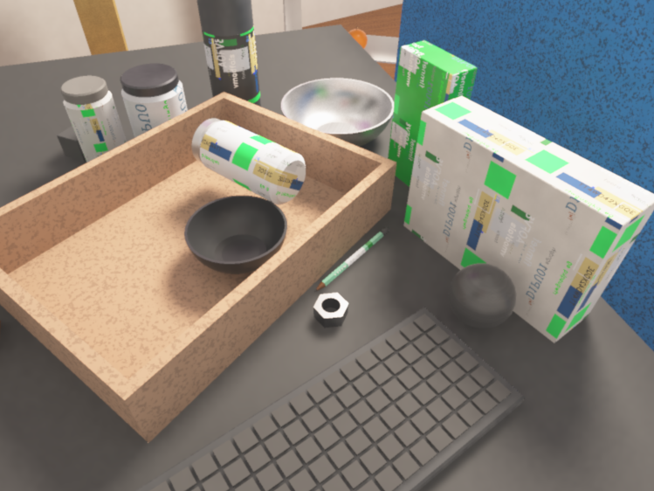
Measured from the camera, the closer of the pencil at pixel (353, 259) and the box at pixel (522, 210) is the box.
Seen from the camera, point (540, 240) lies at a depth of 462 mm.
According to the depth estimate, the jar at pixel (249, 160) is 575 mm from the camera.
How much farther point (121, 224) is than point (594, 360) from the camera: 134 mm.
